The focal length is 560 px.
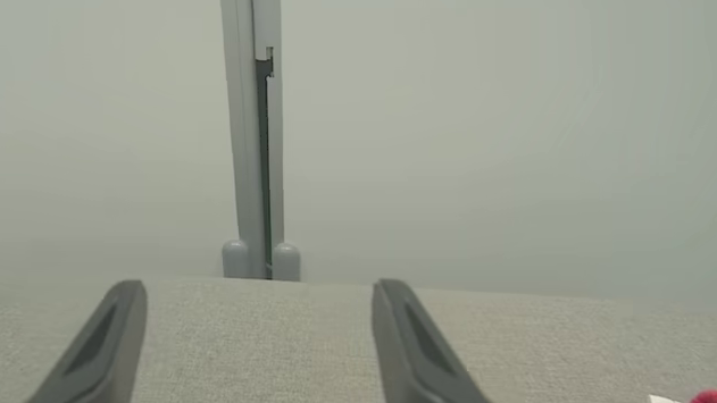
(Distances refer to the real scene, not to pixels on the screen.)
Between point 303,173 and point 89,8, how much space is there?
33.4 cm

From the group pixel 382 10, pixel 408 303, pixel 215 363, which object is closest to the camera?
pixel 408 303

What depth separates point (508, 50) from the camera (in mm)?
669

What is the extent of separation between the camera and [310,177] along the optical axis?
2.417 feet

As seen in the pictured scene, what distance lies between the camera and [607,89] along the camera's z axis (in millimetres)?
684

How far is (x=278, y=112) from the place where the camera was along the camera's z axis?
2.308 ft

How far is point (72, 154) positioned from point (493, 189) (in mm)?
558

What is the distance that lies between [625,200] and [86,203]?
2.301ft

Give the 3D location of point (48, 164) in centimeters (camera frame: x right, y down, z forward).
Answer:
(-43.5, -5.6, 73.1)

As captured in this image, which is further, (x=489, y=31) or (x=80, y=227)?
(x=80, y=227)

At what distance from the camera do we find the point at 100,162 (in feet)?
2.399

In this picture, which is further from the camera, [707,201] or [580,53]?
[707,201]

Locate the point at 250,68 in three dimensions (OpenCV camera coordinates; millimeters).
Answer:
(-133, -163, 688)

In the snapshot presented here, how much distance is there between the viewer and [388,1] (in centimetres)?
64.9

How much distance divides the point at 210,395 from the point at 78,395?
262 millimetres

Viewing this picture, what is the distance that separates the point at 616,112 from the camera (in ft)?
2.280

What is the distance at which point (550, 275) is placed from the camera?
78.2cm

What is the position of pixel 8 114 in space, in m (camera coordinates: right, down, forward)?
(-0.476, -0.123, 0.702)

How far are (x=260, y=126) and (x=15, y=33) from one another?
0.336 meters

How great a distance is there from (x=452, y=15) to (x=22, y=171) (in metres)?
0.603

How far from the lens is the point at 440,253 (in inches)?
30.53

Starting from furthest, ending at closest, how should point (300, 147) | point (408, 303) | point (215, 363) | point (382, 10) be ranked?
point (300, 147) → point (382, 10) → point (215, 363) → point (408, 303)
